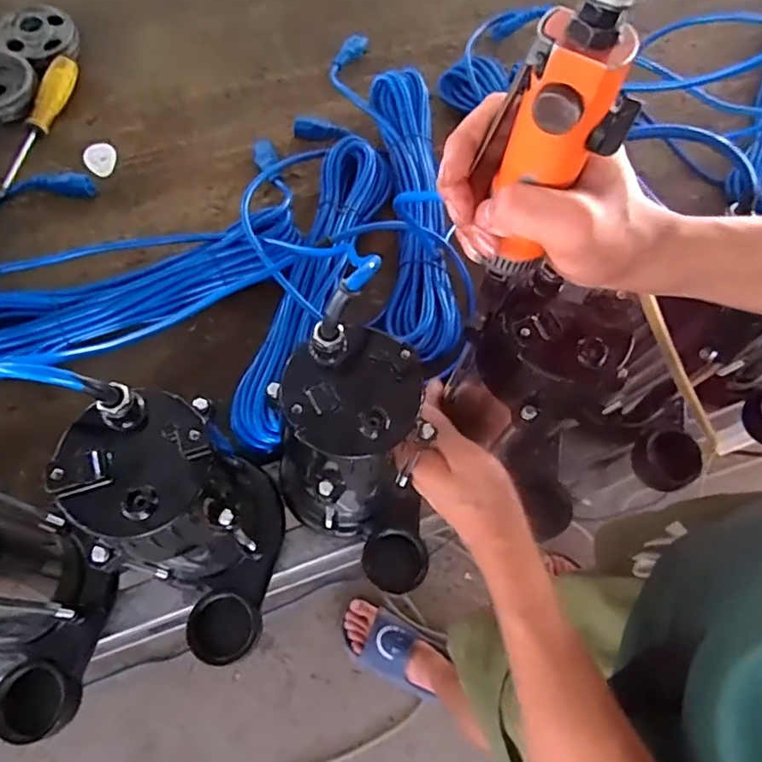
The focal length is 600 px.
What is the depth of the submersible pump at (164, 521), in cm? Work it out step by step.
Edge pixels: (80, 378), (271, 577)
Real size ~ 19.1 cm
Apparent size = sqrt((271 - 80)**2 + (577 - 378)**2) = 276 px
Depth = focal length * real size / apparent size = 600 * 19.1 / 276 = 41.5 cm
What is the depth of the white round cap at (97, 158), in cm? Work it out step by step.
Edge pixels: (102, 142), (102, 178)
Real size ~ 4.2 cm
Apparent size = 178 - 142 = 36 px
Depth = focal length * real size / apparent size = 600 * 4.2 / 36 = 70.0 cm
